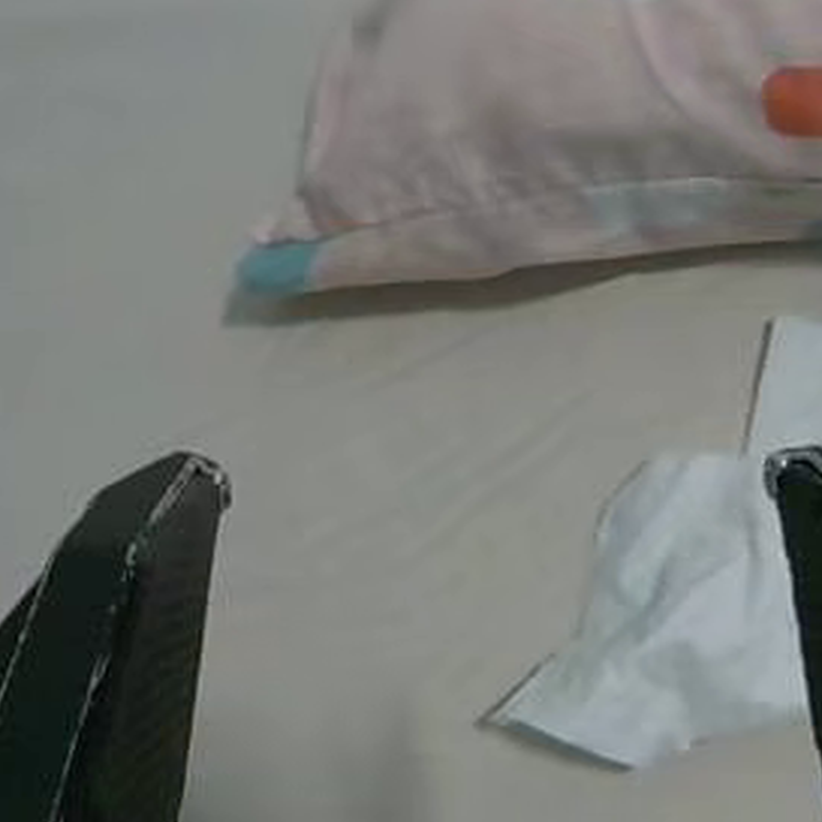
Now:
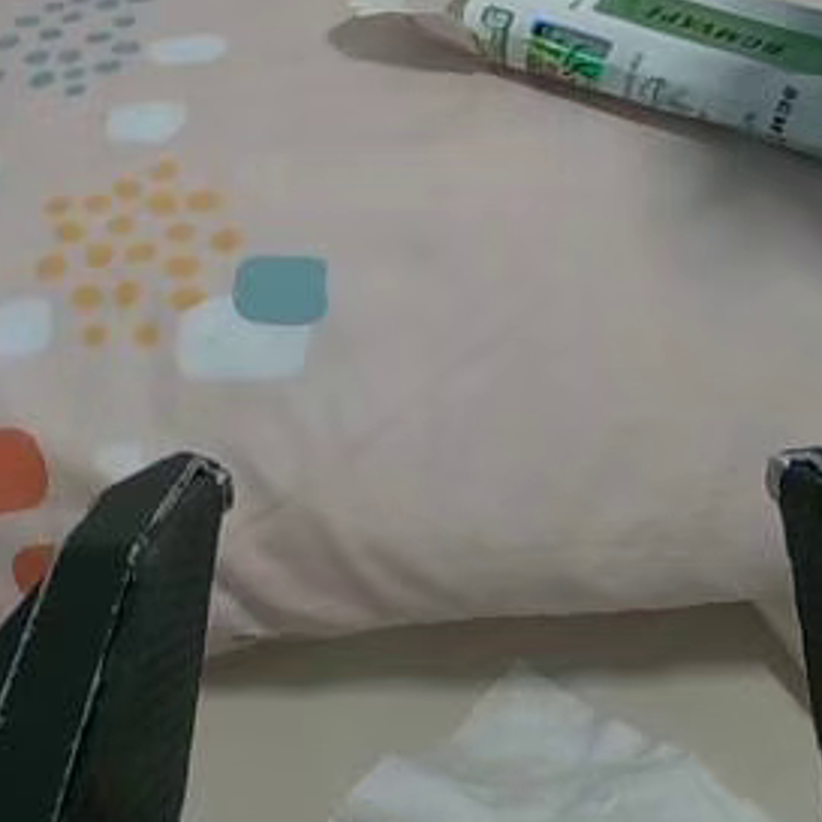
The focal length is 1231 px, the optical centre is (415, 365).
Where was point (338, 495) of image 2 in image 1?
out of view
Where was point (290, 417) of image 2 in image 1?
out of view
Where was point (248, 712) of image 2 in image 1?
out of view
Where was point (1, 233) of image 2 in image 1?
out of view
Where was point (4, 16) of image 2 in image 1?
out of view
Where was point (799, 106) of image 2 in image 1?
out of view
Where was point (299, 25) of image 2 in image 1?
out of view
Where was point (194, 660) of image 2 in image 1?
on the gripper
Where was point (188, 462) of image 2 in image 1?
on the gripper
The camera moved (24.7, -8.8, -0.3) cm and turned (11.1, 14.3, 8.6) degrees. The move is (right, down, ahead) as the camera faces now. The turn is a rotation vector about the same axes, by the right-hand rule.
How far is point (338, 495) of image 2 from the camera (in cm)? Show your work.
Same point in image 1: out of view, so can't triangulate
Depth ~ 31.9 cm
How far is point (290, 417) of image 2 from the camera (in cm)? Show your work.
Same point in image 1: out of view, so can't triangulate
Depth ~ 32.1 cm
